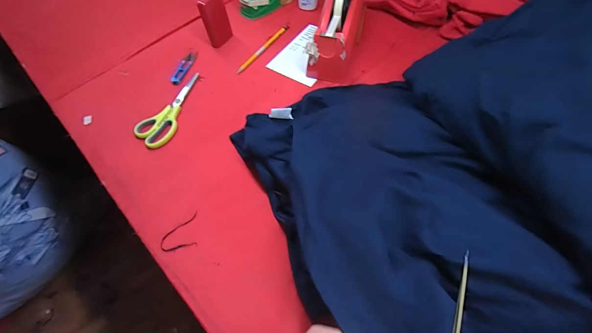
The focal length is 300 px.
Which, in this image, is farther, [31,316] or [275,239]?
[31,316]

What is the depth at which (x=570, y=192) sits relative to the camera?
31.0 centimetres

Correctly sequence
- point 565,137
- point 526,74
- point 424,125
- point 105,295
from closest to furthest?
point 565,137 → point 526,74 → point 424,125 → point 105,295

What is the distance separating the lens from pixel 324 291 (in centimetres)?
30.6

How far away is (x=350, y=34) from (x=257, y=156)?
30.5 cm

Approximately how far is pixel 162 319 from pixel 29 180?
711mm

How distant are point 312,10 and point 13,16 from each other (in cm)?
73.9

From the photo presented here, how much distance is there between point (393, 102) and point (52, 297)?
1492 mm

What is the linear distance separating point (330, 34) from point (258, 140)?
23.5 cm

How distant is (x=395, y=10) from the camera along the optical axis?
25.92 inches

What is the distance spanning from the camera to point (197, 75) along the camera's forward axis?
0.627 meters

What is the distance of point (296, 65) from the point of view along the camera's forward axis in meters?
0.623

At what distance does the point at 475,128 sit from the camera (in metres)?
0.410

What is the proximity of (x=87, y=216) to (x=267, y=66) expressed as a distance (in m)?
1.143

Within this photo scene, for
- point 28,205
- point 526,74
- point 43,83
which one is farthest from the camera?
point 28,205

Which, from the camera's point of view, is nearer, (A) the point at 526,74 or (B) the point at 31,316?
(A) the point at 526,74

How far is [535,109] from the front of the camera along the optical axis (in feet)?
1.134

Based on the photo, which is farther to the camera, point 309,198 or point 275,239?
point 275,239

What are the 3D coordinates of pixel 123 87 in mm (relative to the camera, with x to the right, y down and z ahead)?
(-350, -160, 613)

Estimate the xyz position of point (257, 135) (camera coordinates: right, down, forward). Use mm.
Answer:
(-58, -46, 459)

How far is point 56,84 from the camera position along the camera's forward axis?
2.006ft

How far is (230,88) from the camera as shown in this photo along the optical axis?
0.596 meters

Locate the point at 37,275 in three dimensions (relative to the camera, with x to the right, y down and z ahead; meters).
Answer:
(-0.989, 0.417, 1.161)
